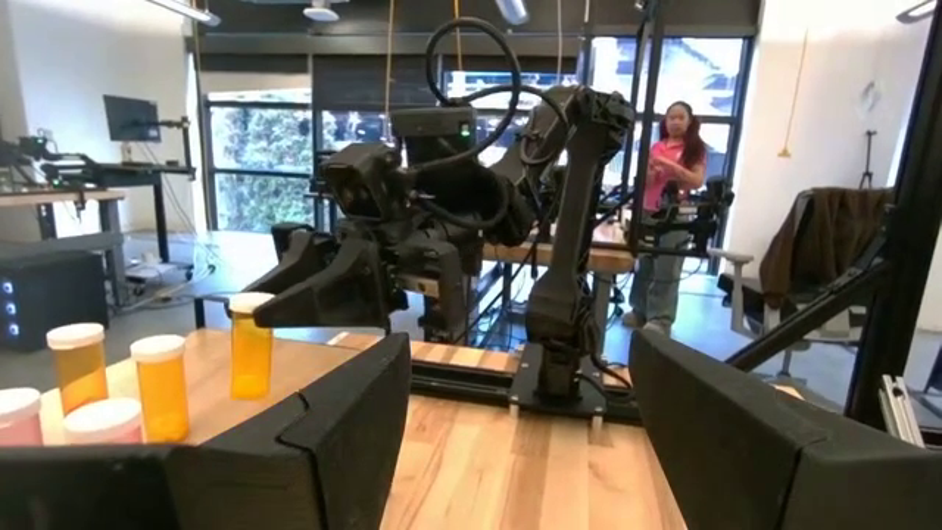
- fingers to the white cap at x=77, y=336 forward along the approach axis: 0.16 m
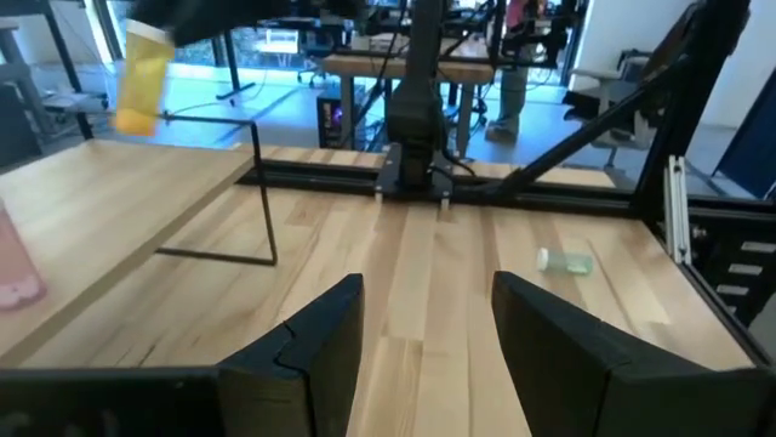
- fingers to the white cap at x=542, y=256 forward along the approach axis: 0.36 m
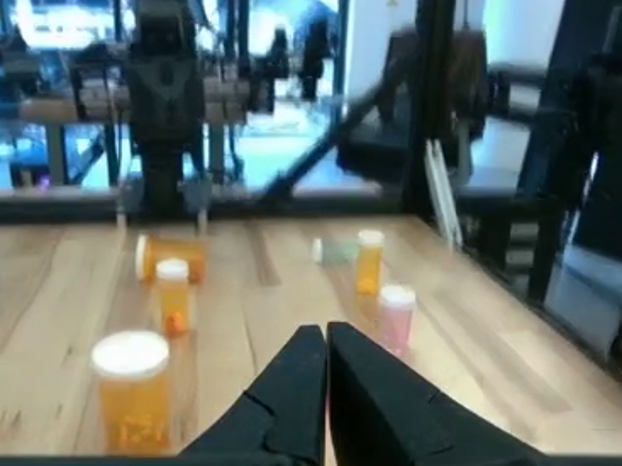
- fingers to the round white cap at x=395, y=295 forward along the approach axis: 0.28 m
